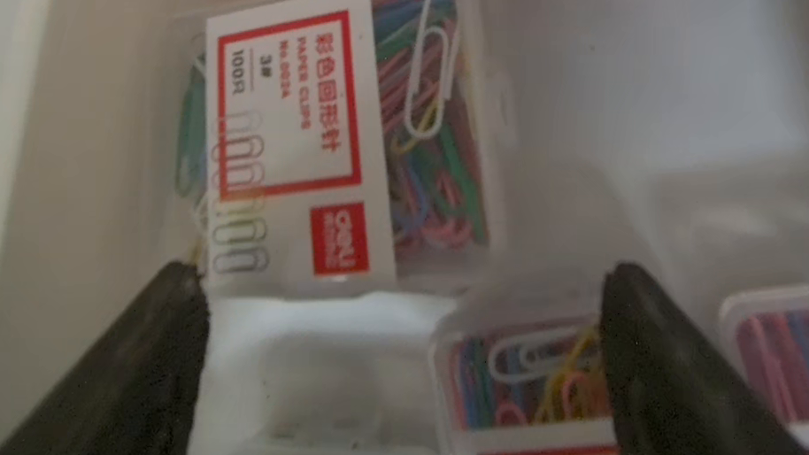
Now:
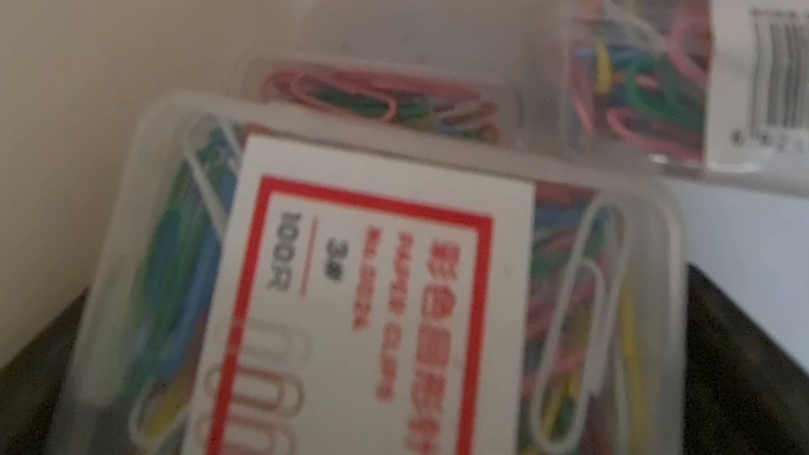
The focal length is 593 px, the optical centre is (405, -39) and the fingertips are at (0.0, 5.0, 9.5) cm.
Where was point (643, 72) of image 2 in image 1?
out of view
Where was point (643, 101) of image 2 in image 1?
out of view
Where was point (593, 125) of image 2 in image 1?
out of view
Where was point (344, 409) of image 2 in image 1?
[286, 141]
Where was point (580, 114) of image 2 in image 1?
out of view
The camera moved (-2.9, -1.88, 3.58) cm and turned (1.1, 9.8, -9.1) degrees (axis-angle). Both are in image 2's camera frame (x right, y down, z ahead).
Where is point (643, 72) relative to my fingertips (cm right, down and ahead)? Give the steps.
Match in image 1: out of view, so can't triangulate
Depth by eye ≈ 7.8 cm
Right of the camera = (x - centre x) × depth / focal length = (643 - 405) × 7.8 / 593 = 3.1 cm
Down from the camera = (y - centre y) × depth / focal length = (72 - (-39)) × 7.8 / 593 = 1.5 cm
From the fingertips = (right, down, depth) - fingertips = (3.1, 1.5, 7.8) - (0.0, 5.0, 9.5) = (3.1, -3.5, -1.7) cm
Between the fingers? no
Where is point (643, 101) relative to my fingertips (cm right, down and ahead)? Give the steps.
Match in image 1: out of view, so can't triangulate
Depth by eye ≈ 7.8 cm
Right of the camera = (x - centre x) × depth / focal length = (643 - 405) × 7.8 / 593 = 3.1 cm
Down from the camera = (y - centre y) × depth / focal length = (101 - (-39)) × 7.8 / 593 = 1.8 cm
From the fingertips = (right, down, depth) - fingertips = (3.1, 1.8, 7.8) - (0.0, 5.0, 9.5) = (3.1, -3.2, -1.7) cm
Between the fingers? no
